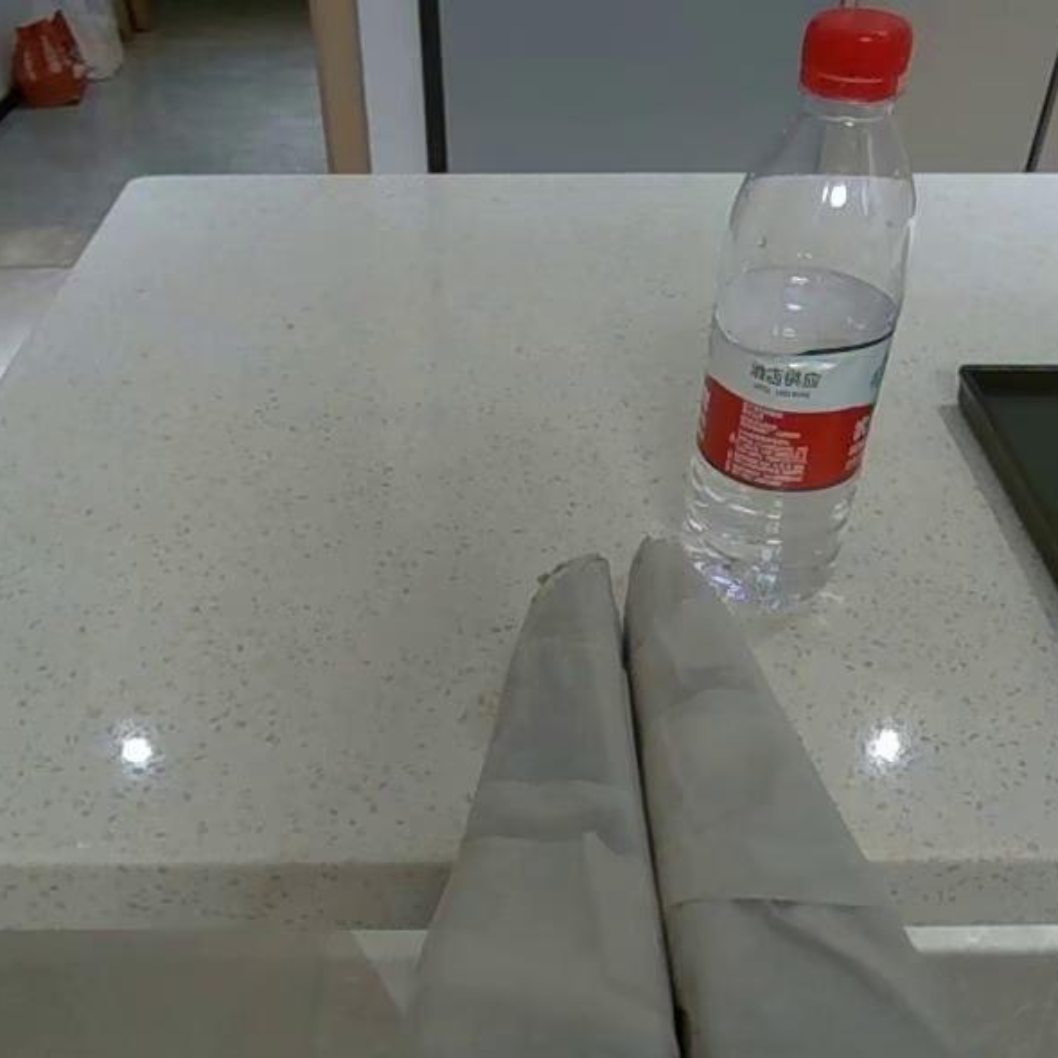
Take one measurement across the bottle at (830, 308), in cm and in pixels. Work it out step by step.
True span ≈ 6.0 cm
Edges: (719, 292), (897, 319)
Apparent span = sqrt((897 - 719)^2 + (319 - 292)^2) = 180 px
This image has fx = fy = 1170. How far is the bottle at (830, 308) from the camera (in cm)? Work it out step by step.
Distance from the camera = focal length * true span / apparent span = 1170 * 6.0 / 180 = 39.0 cm
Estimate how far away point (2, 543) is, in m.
0.504
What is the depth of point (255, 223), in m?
0.734
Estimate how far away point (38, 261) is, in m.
2.421
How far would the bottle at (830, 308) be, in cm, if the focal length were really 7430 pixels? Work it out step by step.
Distance from the camera = focal length * true span / apparent span = 7430 * 6.0 / 180 = 247.7 cm
